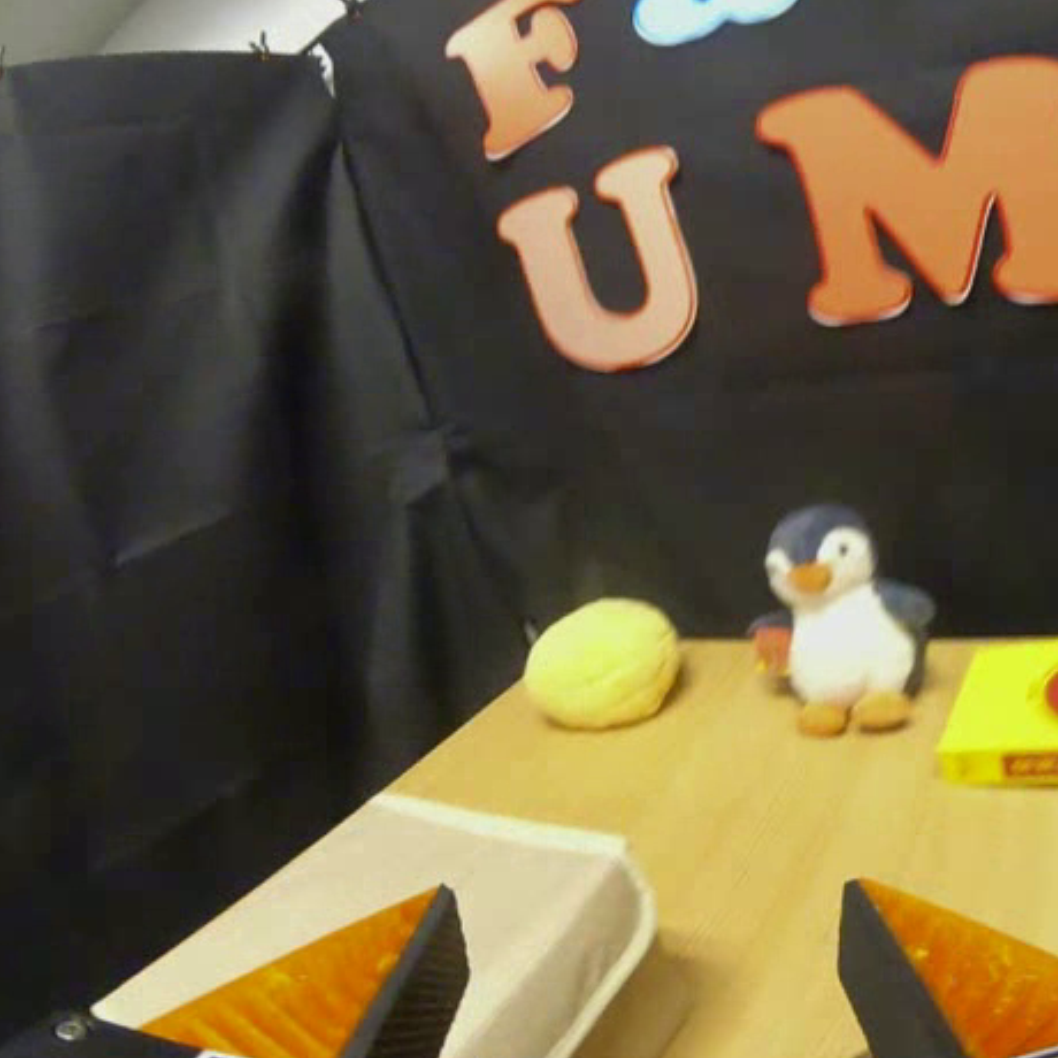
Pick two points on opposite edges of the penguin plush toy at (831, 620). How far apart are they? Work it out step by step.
True size ≈ 14.4 cm
Endpoints: (779, 613), (925, 634)
Size in pixels = √((925 − 779)² + (634 − 613)²) = 148 px
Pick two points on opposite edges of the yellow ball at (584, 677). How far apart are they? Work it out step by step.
True size ≈ 17.4 cm
Endpoints: (532, 704), (674, 633)
Size in pixels = √((674 − 532)² + (704 − 633)²) = 159 px
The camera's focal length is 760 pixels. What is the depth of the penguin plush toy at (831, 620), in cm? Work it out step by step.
Distance = focal length × true size / size in pixels = 760 × 14.4 / 148 = 73.9 cm
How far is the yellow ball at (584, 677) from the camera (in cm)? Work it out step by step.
Distance = focal length × true size / size in pixels = 760 × 17.4 / 159 = 83.2 cm
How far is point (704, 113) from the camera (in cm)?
73.9
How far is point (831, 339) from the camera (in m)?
0.812
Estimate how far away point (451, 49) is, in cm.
85.9
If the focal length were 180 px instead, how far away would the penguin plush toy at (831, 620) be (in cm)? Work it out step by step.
Distance = focal length × true size / size in pixels = 180 × 14.4 / 148 = 17.5 cm
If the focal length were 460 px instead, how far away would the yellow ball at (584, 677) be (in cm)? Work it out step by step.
Distance = focal length × true size / size in pixels = 460 × 17.4 / 159 = 50.3 cm
